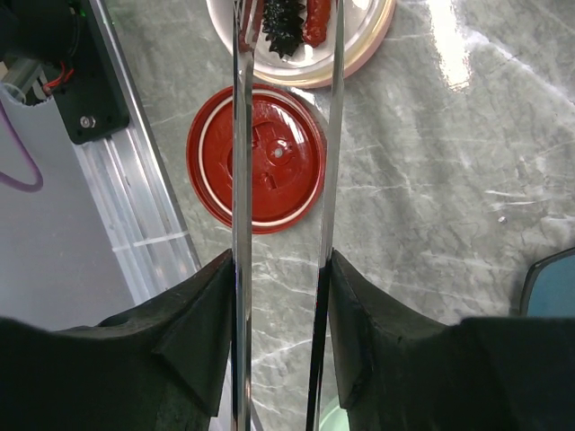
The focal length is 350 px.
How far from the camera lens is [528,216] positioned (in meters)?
0.239

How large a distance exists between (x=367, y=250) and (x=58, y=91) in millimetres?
313

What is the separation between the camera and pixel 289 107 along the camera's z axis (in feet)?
0.868

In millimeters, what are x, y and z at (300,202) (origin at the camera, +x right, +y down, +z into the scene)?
(5, -9, 279)

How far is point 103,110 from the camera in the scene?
0.315 meters

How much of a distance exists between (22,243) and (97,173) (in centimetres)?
15.5

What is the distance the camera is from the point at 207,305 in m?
0.098

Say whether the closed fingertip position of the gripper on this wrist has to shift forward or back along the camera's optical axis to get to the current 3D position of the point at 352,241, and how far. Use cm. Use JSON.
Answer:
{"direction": "forward", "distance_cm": 13.4}

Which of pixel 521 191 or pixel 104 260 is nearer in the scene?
pixel 521 191

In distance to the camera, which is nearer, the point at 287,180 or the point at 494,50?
the point at 494,50

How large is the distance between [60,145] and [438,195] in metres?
0.358

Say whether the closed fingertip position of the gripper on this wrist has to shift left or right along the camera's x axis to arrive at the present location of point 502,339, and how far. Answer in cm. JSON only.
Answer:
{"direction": "right", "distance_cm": 2.5}

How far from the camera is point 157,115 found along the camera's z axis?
0.312m

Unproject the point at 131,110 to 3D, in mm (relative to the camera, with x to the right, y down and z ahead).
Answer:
(-147, -93, 316)

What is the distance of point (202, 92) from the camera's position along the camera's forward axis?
0.962 ft

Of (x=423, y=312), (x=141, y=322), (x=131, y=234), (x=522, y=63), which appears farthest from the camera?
(x=131, y=234)

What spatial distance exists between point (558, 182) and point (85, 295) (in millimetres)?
454

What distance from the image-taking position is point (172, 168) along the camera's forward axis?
0.320 metres

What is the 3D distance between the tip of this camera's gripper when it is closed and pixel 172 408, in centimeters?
8.2

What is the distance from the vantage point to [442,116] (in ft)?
0.793

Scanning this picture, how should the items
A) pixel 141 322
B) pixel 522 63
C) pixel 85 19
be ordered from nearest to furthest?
pixel 141 322 → pixel 522 63 → pixel 85 19

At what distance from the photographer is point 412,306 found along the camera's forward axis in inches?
11.03

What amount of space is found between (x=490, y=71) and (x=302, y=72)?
12.3cm

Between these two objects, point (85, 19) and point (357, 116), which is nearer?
point (357, 116)

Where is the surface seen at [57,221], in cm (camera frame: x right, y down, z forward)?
(-25.8, 0.8, 38.0)

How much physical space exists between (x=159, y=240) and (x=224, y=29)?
0.207 m

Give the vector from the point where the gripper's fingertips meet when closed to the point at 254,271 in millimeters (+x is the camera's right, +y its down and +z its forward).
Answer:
(-30, 34, 169)
